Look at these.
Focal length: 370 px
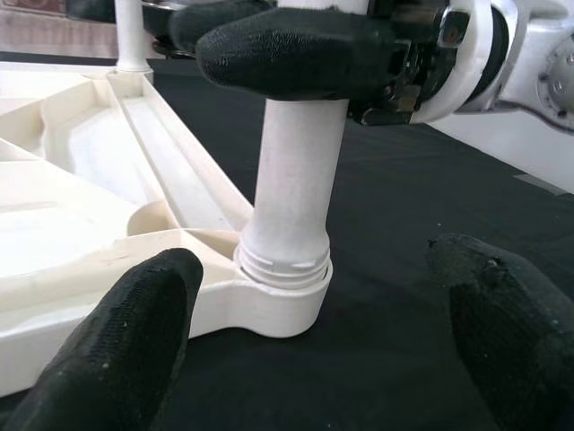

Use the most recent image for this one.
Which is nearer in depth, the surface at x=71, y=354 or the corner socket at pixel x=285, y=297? The surface at x=71, y=354
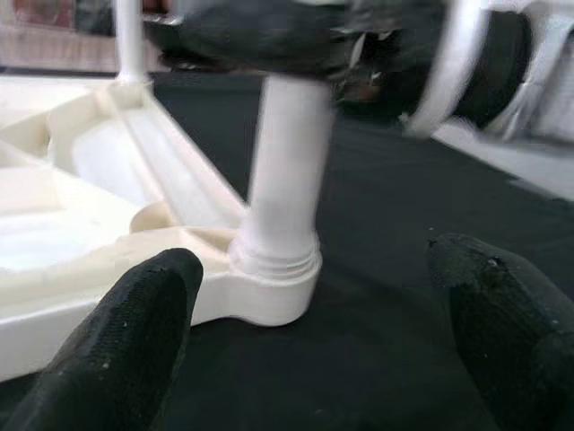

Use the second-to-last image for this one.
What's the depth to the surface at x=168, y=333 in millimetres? 74 mm
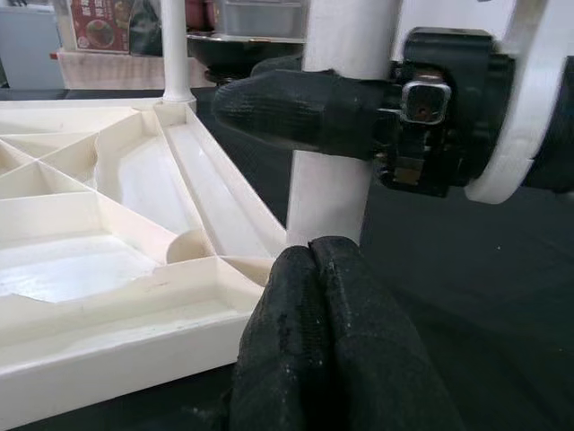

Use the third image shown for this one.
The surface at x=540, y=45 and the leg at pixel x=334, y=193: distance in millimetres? 78 mm
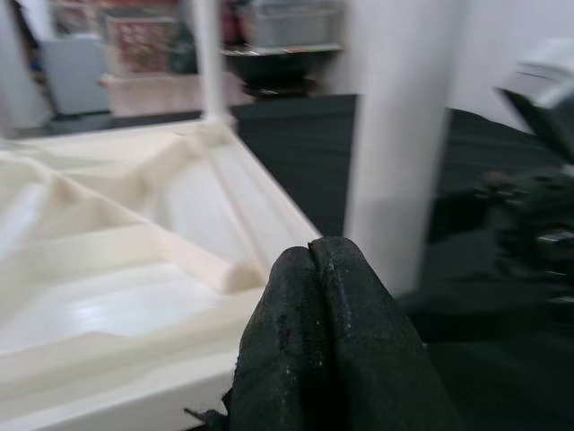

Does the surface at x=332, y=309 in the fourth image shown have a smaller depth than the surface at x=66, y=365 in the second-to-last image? Yes
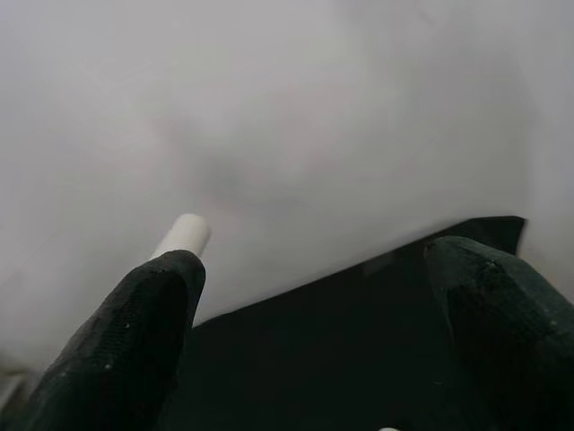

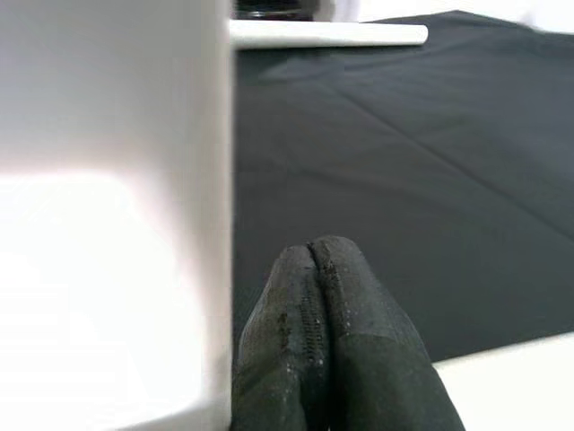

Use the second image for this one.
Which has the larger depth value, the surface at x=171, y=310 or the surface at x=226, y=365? The surface at x=226, y=365
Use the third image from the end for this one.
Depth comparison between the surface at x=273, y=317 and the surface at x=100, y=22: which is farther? The surface at x=100, y=22
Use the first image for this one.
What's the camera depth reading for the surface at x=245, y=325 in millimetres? 204 mm
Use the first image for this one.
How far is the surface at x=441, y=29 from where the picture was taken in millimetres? 135 mm
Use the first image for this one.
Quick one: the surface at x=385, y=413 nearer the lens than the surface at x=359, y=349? Yes
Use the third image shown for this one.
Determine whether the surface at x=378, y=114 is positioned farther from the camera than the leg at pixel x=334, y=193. No
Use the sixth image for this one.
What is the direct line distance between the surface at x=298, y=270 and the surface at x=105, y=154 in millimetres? 47 mm
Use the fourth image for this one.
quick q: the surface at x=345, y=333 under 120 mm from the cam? Yes
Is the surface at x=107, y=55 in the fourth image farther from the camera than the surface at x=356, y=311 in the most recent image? Yes
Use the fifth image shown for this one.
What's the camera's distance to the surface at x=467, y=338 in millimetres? 74 mm
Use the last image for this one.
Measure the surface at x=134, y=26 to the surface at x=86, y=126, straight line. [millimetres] 22 mm
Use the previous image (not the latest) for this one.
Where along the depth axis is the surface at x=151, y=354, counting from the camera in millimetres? 66 mm
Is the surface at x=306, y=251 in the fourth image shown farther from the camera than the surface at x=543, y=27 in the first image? No
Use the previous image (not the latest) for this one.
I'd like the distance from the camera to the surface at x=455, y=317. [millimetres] 80 mm
